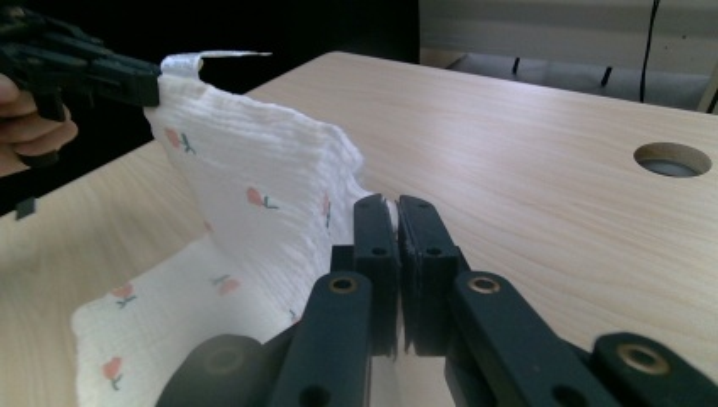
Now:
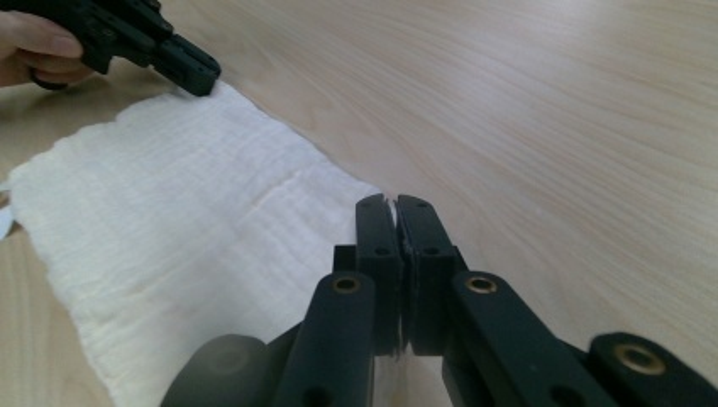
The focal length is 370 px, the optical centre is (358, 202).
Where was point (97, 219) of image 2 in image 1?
[106, 361]
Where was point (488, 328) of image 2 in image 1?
on the gripper
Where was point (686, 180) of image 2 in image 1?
[560, 289]
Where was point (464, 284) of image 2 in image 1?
on the gripper
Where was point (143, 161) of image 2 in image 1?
[145, 305]
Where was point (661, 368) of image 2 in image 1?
on the gripper
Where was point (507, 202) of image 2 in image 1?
hidden
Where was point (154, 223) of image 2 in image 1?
[153, 361]
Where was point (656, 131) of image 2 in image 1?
[540, 248]
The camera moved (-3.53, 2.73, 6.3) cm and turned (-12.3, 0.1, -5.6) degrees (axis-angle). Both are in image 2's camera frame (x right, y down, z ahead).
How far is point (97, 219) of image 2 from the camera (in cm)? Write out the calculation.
In image 1: (106, 361)
Lens distortion: small
With the camera's turn undone = (106, 361) rotated by (12.3, -0.1, 5.6) degrees = (110, 251)
Parallax in y = 251 - 219 = 32 px
Pixels from centre = 251 - 202 = 49 px
Depth = (focal length * move down - pixels from centre * move ahead) / parallax = (370 * 2.73 - 49 * 6.3) / 32 = (1010.1 - 308.7) / 32 = 701.4 / 32 = 21.9 cm
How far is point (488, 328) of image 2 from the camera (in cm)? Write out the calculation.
In image 1: it moves with the camera, so can't triangulate
Depth ≈ 5.8 cm
